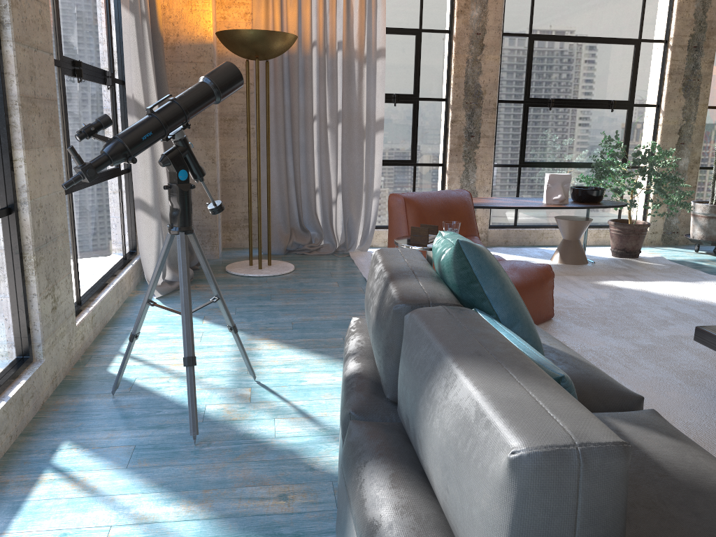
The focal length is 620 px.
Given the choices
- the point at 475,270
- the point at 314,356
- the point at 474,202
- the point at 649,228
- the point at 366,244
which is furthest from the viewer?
the point at 649,228

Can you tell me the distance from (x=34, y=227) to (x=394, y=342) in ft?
5.38

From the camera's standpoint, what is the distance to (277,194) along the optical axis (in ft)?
18.7

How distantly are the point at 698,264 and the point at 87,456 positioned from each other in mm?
5389

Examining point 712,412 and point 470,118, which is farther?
point 470,118

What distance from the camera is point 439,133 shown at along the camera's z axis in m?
6.09

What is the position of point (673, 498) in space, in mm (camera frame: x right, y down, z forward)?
(685, 500, 1346)

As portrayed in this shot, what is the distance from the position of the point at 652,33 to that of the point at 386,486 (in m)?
6.26

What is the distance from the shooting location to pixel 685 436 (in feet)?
5.53

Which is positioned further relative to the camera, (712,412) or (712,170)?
(712,170)

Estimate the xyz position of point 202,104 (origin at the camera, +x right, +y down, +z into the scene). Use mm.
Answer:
(-598, -630, 2382)

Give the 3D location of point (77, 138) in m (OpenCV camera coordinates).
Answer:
(-0.99, -0.46, 2.18)

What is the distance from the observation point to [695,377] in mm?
2993

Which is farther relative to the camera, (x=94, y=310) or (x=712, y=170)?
(x=712, y=170)

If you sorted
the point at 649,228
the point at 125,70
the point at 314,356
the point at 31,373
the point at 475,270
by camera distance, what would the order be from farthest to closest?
the point at 649,228 → the point at 125,70 → the point at 314,356 → the point at 31,373 → the point at 475,270

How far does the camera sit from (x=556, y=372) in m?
1.47

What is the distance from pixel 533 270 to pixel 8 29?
291cm

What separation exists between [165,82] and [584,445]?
13.8 feet

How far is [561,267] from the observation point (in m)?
5.37

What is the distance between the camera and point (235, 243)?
235 inches

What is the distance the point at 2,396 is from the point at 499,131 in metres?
5.09

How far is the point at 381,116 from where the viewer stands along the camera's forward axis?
572 cm

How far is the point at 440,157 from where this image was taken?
6.15 meters
